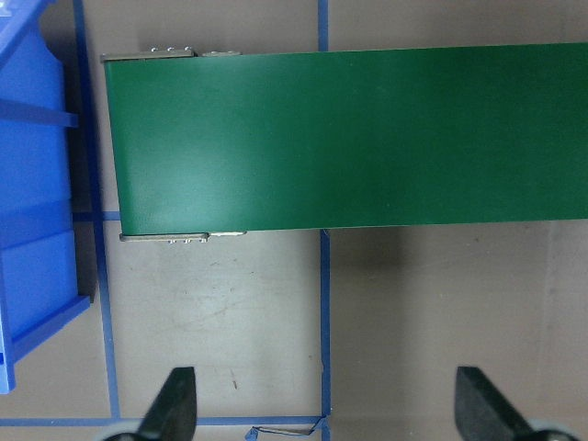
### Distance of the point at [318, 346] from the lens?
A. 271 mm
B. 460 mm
B

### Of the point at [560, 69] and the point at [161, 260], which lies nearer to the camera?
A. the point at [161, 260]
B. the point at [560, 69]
B

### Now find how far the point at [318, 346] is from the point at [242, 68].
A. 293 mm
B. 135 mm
A

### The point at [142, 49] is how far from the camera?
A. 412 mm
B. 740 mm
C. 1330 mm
A

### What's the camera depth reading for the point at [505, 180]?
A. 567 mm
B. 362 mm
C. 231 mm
B

